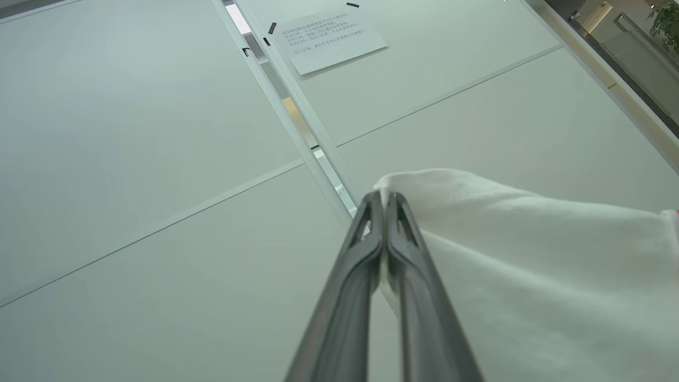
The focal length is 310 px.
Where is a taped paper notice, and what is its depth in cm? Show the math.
Pixel: (327, 38)
Edge pixels: (280, 53), (370, 24)
Size in pixels = sqrt((370 - 280)^2 + (53 - 24)^2) = 95 px
Real size: about 24.5 cm
Distance = focal length * real size / size in pixels = 310 * 24.5 / 95 = 79.9 cm
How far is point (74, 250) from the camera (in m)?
0.512
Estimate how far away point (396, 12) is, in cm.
82.1
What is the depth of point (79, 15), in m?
0.670
